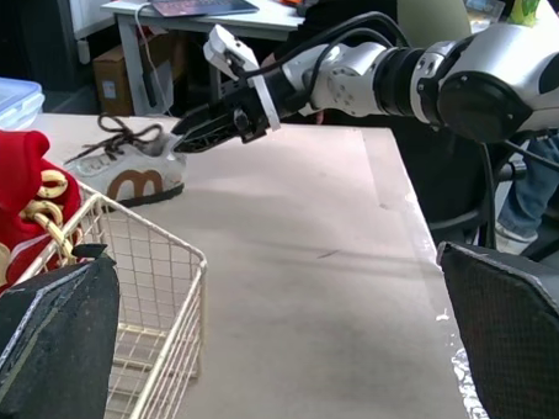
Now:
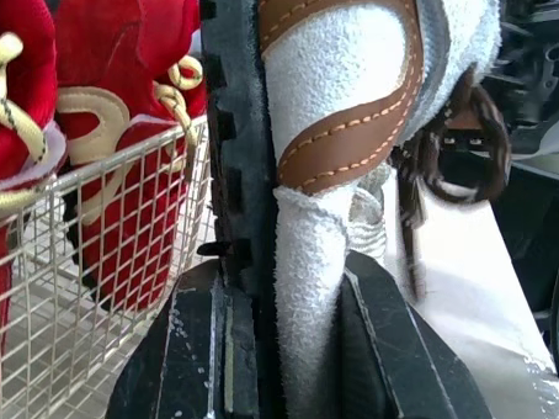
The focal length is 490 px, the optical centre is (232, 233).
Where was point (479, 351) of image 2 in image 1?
[391, 307]
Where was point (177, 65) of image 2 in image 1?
[41, 185]
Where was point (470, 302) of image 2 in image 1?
[381, 258]
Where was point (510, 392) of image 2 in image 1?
[419, 339]
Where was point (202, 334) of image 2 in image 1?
on the gripper
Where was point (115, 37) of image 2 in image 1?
out of view
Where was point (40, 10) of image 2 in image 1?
out of view
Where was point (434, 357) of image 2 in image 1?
on the gripper
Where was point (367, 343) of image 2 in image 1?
on the gripper
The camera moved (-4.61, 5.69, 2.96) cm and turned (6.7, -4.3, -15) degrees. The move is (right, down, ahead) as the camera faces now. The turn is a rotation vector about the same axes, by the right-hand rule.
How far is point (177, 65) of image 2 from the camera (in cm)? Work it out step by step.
In image 1: (41, 185)
Lens distortion: small
Corrected for the turn = (41, 185) rotated by (-6.7, 4.3, 15) degrees = (94, 201)
Shift in y = 201 - 65 = 136 px
Pixels from centre = 201 - 233 = -32 px
Depth = (focal length · move down - pixels from centre · move ahead) / shift = (490 · 5.69 - (-32) · 2.96) / 136 = (2788.1 - (-94.72)) / 136 = 2882.82 / 136 = 21.2 cm
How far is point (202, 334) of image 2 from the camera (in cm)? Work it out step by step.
In image 1: it moves with the camera, so can't triangulate
Estimated depth ≈ 6.7 cm
